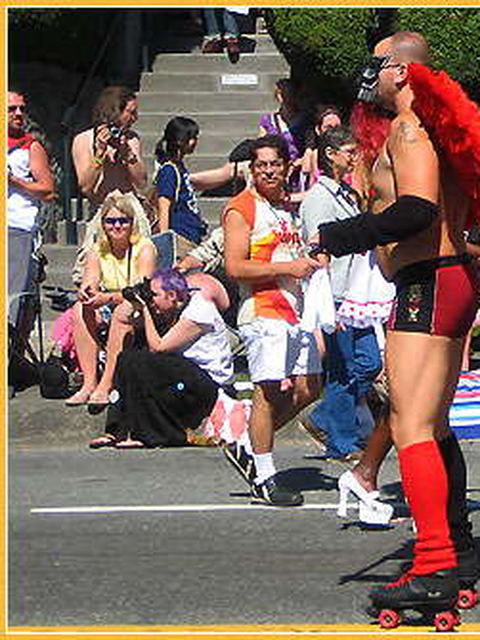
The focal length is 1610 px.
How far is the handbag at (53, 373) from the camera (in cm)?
1127.3
